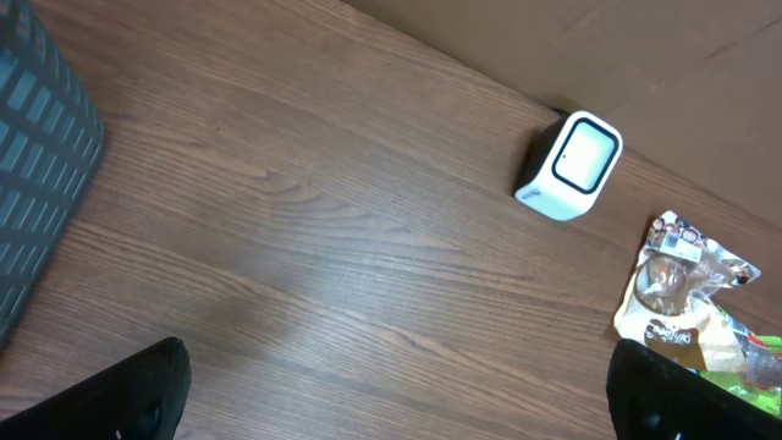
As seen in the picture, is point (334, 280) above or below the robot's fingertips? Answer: above
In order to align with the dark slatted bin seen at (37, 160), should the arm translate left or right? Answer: left
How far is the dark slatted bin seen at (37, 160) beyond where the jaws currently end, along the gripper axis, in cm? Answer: 20.4
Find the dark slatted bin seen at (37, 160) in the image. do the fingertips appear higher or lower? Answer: lower
